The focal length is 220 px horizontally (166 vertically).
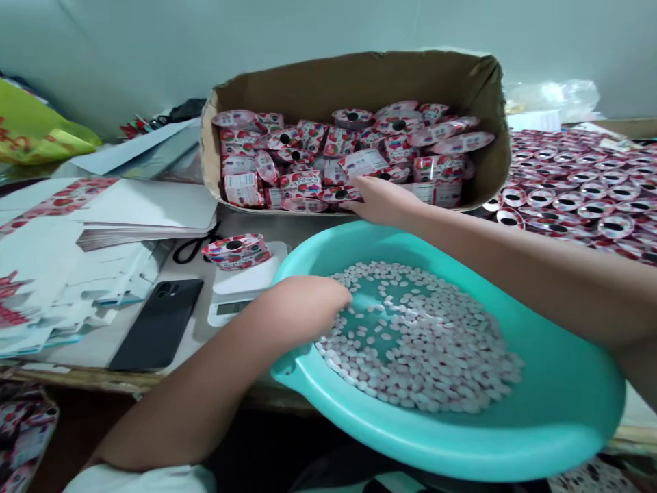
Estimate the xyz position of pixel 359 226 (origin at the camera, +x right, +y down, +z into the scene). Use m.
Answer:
(0.045, -0.040, 0.324)

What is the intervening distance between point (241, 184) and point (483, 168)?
451mm

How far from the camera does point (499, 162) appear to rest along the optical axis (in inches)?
14.14

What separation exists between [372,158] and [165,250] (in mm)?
481

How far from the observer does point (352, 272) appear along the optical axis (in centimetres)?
37.2

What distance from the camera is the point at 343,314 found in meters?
0.31

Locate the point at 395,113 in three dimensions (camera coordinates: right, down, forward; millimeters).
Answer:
(127, -339, 421)

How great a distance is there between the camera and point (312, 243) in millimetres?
295

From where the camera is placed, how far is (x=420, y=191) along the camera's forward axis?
0.41m

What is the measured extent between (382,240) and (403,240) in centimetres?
3.3

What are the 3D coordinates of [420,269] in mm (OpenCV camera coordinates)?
(152, 52, 373)

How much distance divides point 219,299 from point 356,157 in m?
0.41

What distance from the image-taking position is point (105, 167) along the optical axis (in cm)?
48.4

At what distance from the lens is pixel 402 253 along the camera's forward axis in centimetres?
37.2

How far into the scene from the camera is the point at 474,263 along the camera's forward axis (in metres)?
0.25

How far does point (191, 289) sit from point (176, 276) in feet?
0.22

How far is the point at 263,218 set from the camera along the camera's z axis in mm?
504
